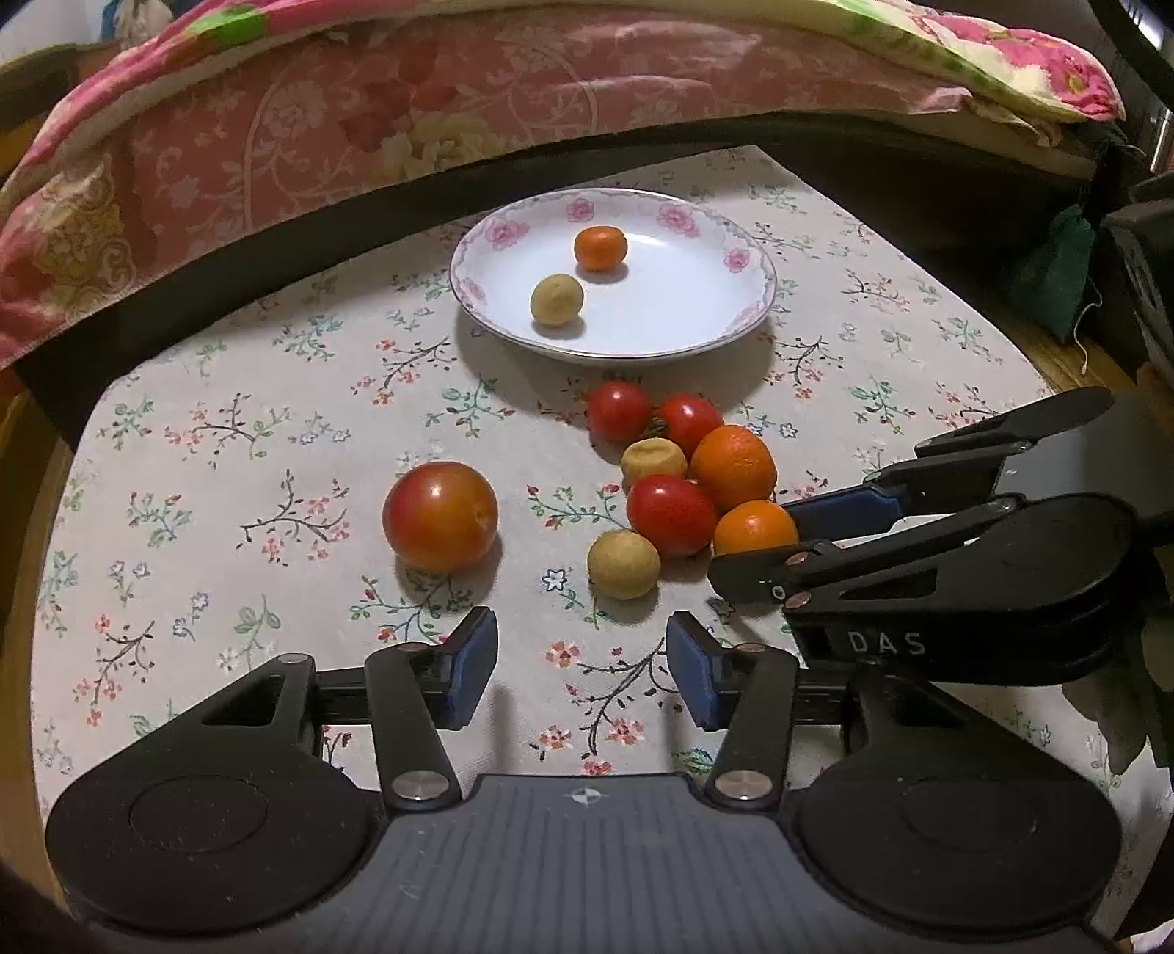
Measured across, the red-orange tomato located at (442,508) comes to 1.7 inches.
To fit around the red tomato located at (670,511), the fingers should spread 1.4 inches.
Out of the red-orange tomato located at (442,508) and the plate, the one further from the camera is the plate.
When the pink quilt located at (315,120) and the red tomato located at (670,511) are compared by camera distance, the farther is the pink quilt.
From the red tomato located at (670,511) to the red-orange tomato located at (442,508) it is 3.2 inches.
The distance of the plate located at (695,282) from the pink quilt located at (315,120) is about 10.4 inches.
